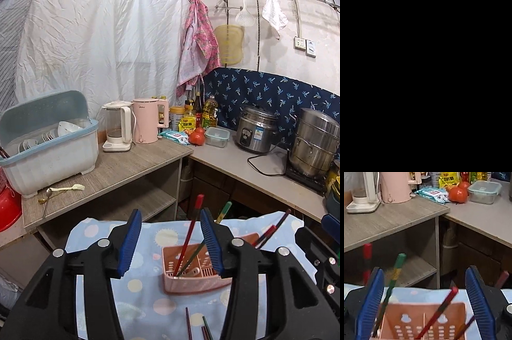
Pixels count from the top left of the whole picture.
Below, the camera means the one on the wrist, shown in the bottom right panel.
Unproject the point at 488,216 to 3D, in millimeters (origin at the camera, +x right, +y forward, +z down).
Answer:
(257, 796, -160)

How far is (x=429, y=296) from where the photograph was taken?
482mm

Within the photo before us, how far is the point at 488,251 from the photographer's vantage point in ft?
2.927

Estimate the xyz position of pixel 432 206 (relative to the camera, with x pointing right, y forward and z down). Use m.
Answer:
(0.019, 0.839, -0.212)

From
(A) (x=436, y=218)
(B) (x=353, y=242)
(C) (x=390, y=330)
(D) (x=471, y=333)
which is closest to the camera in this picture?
(C) (x=390, y=330)

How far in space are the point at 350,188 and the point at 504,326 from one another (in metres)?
1.001

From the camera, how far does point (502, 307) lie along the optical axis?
3.32 inches

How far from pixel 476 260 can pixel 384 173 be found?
0.615 m

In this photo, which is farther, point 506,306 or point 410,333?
point 410,333

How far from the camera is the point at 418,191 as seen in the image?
1.000 metres

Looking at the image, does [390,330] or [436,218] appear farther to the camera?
[436,218]

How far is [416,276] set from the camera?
100.9cm

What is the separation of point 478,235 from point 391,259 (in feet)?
1.669

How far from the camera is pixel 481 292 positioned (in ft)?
0.317

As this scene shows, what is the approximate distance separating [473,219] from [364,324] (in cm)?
75.3

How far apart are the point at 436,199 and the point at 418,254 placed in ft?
1.188

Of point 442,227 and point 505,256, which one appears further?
point 442,227

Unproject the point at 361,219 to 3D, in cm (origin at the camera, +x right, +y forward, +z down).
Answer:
(-27.1, 76.8, -14.4)

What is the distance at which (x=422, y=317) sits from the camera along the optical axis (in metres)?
0.313

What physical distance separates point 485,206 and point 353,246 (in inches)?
24.07

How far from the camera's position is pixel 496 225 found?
730 mm

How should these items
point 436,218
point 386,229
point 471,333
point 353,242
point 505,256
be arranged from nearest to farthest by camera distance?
point 471,333 < point 353,242 < point 386,229 < point 505,256 < point 436,218

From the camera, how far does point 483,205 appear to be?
34.94 inches
